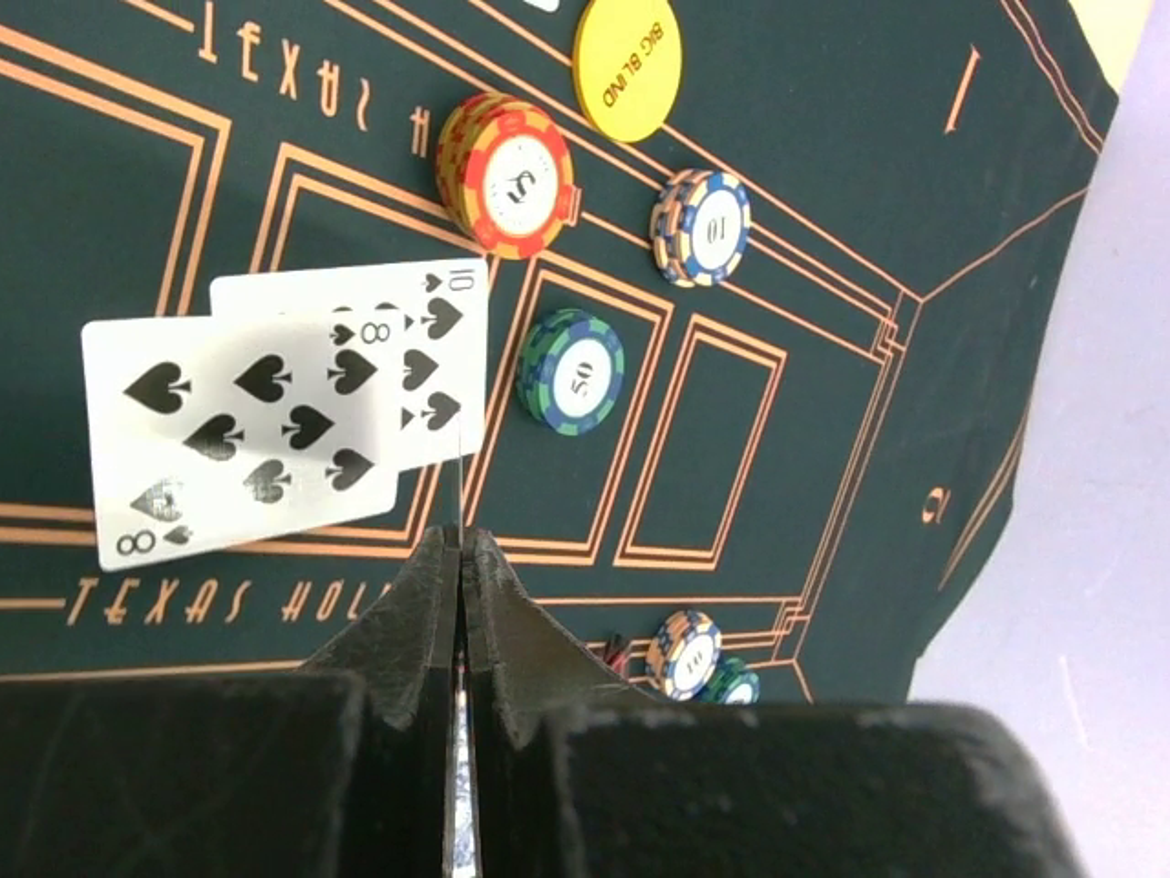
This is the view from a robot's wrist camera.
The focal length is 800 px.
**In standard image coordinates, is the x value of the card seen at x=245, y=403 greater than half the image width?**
no

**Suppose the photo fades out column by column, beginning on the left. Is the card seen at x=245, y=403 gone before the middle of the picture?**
yes

